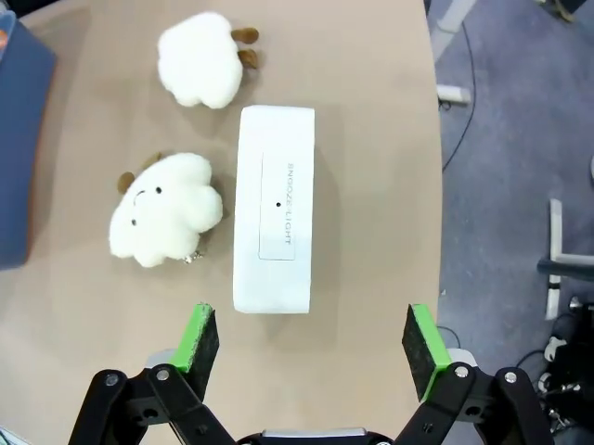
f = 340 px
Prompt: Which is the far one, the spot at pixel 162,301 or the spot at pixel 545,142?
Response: It's the spot at pixel 545,142.

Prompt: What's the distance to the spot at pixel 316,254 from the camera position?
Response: It's roughly 268 millimetres from the lens.

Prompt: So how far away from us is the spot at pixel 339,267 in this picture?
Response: It's roughly 266 millimetres from the lens.

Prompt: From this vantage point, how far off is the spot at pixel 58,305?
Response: 278 millimetres from the camera.

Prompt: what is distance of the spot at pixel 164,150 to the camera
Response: Close to 278 millimetres.

